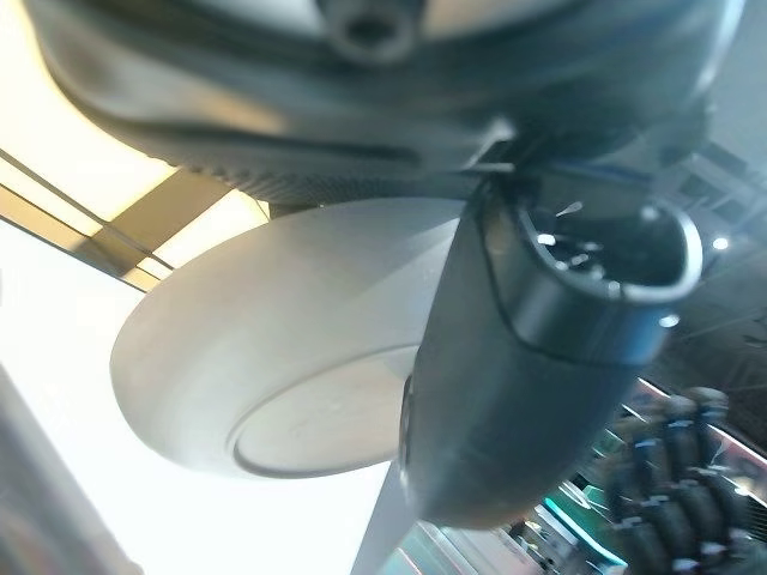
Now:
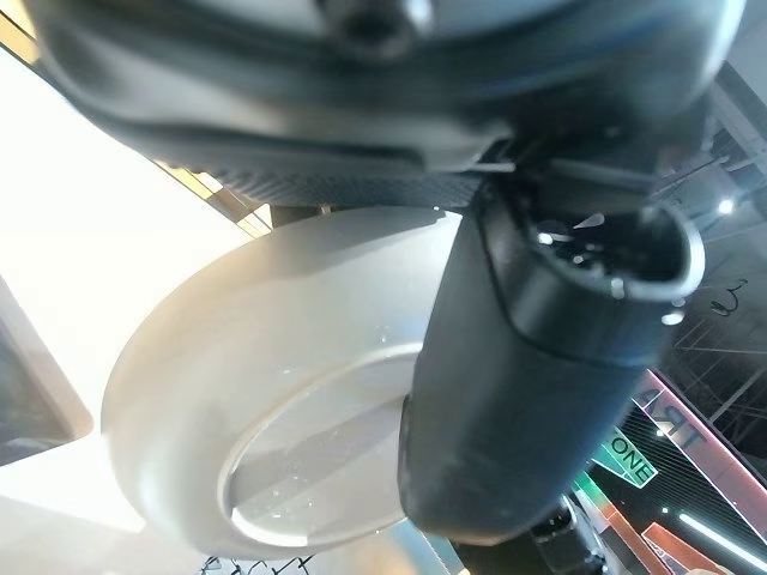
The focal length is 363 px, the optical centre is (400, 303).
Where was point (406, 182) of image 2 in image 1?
on the gripper
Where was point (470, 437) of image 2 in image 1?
on the gripper
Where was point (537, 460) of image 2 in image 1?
on the gripper
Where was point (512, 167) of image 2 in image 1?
on the gripper
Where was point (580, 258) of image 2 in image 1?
on the gripper
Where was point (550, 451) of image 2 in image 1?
on the gripper
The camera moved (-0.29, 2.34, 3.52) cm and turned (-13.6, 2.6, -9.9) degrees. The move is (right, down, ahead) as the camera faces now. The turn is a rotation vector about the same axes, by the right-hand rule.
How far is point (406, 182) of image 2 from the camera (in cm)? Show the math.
Match in image 1: it moves with the camera, so can't triangulate
Depth ≈ 7.3 cm
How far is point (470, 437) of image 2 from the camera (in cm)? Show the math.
Match in image 1: it moves with the camera, so can't triangulate
Depth ≈ 7.0 cm
